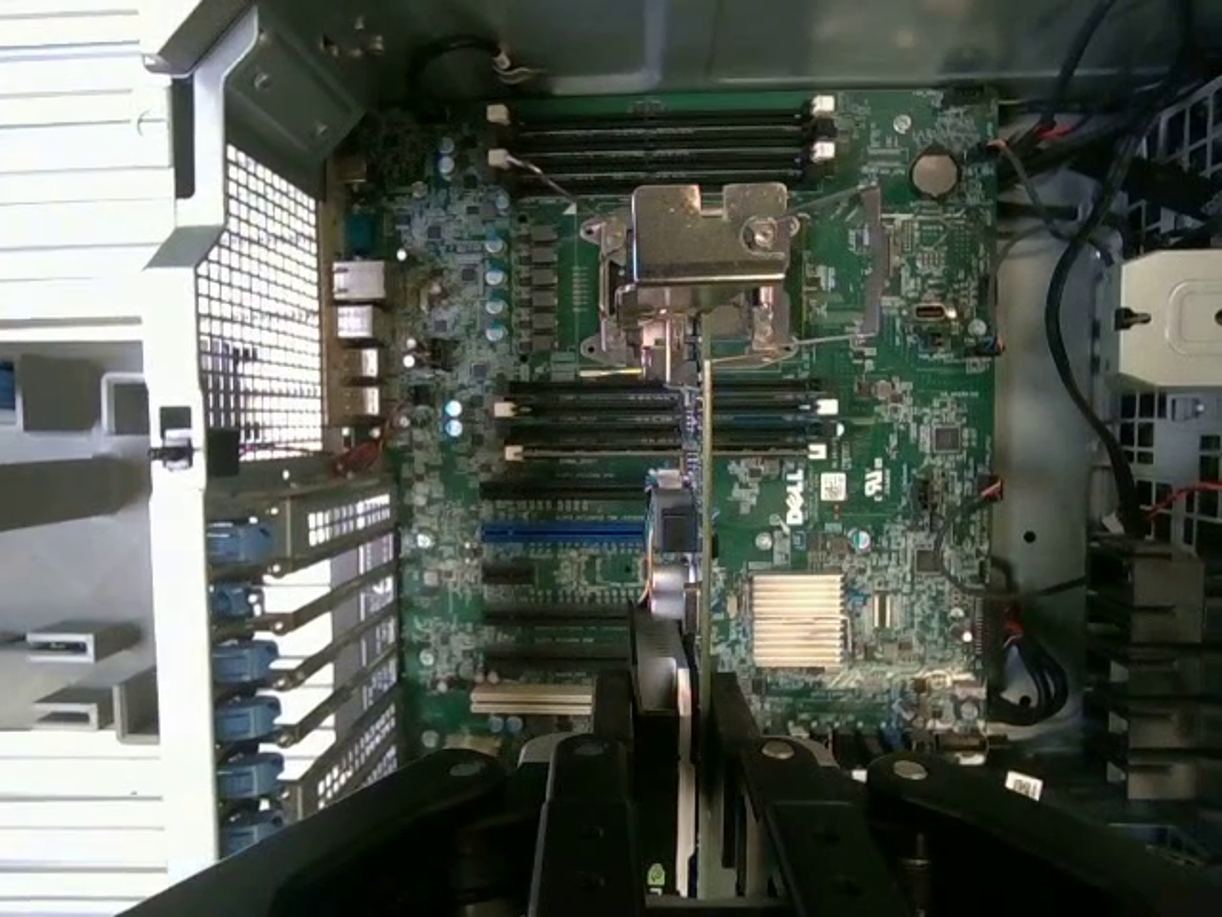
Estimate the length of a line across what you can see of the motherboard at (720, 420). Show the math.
Physical span ≈ 28.9 cm
Edge pixels: (374, 431), (991, 412)
Span in the image = √((991 − 374)² + (431 − 412)²) = 617 px
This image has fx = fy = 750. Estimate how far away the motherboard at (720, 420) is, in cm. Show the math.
Depth = focal length × physical span / span in the image = 750 × 28.9 / 617 = 35.1 cm
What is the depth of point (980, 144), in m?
0.33
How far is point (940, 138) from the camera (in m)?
0.34
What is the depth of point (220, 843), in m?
0.23
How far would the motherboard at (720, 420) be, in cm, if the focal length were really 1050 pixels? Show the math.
Depth = focal length × physical span / span in the image = 1050 × 28.9 / 617 = 49.2 cm
